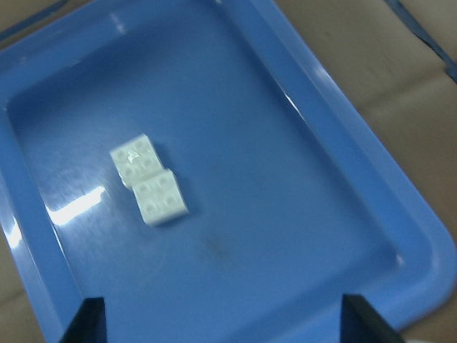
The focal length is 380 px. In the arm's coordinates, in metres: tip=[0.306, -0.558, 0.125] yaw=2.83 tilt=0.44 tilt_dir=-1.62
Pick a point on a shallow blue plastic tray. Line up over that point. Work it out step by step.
Shallow blue plastic tray: pixel (186, 57)
Going straight down, the gripper lands at: (232, 302)
Gap right in the picture ~ -0.031 m
Gap up in the picture ~ 0.202 m
Picture right, in the arm's axes = (cos(yaw), sin(yaw)) = (cos(2.83), sin(2.83)) = (-0.952, 0.307)
Picture up, in the arm's axes = (-sin(yaw), cos(yaw)) = (-0.307, -0.952)
Move = gap right * picture right + gap up * picture up = -0.031 * (-0.952, 0.307) + 0.202 * (-0.307, -0.952) = (-0.033, -0.202) m
Goal = tip + move = (0.306, -0.558) + (-0.033, -0.202) = (0.273, -0.760) m
Length of the move = sqrt((-0.033)**2 + (-0.202)**2) = 0.205 m
Lined up already (within 0.02 m)? 0.205 >= 0.02, so no
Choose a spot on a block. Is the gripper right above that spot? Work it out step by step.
Block: pixel (158, 195)
Going straight down, the gripper lands at: (232, 302)
Gap right in the picture ~ -0.050 m
Gap up in the picture ~ 0.076 m
Picture right, in the arm's axes = (cos(yaw), sin(yaw)) = (cos(2.83), sin(2.83)) = (-0.952, 0.307)
Picture up, in the arm's axes = (-sin(yaw), cos(yaw)) = (-0.307, -0.952)
Move = gap right * picture right + gap up * picture up = -0.050 * (-0.952, 0.307) + 0.076 * (-0.307, -0.952) = (0.024, -0.088) m
Goal = tip + move = (0.306, -0.558) + (0.024, -0.088) = (0.330, -0.646) m
Length of the move = sqrt(0.024**2 + (-0.088)**2) = 0.091 m
Lined up (within 0.02 m)? 0.091 >= 0.02, so no
